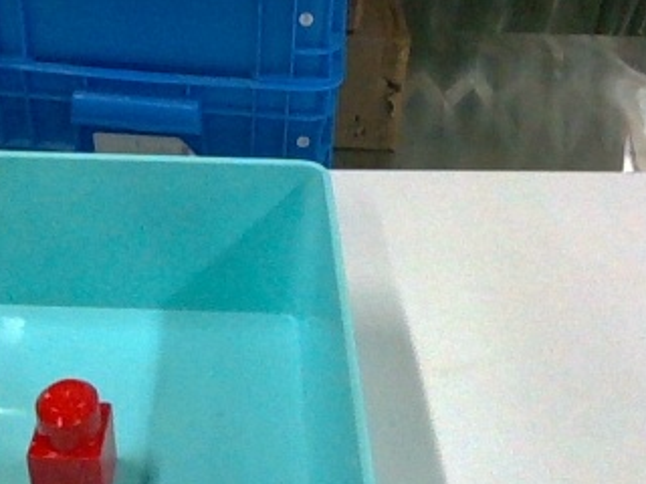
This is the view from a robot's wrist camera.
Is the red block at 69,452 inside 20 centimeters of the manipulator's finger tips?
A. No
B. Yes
A
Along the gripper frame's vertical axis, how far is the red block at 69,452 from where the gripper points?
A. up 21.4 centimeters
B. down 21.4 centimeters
B
